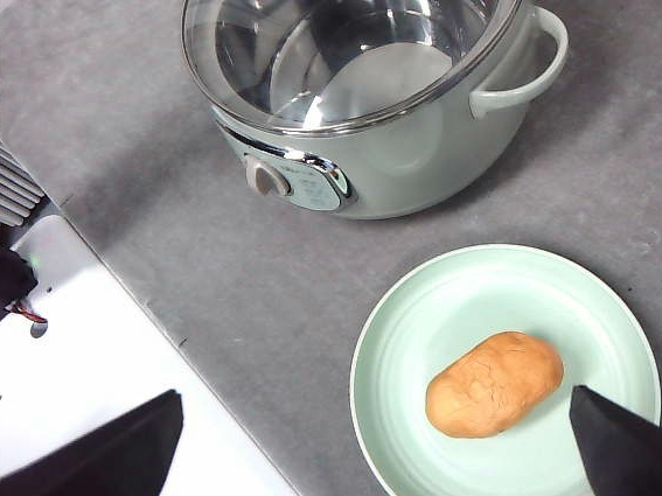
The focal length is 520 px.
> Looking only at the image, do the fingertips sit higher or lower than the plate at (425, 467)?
Higher
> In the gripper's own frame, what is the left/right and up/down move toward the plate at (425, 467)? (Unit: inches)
Right by 1.3 in / down by 7.1 in
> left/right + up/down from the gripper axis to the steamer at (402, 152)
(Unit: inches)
Right by 0.7 in / up by 1.0 in
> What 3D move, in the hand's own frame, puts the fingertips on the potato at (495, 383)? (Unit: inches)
Right by 2.9 in / down by 4.2 in / forward by 6.9 in
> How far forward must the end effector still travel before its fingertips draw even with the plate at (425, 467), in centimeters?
Roughly 18.8 cm
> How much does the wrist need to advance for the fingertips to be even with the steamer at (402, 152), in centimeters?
Roughly 24.4 cm
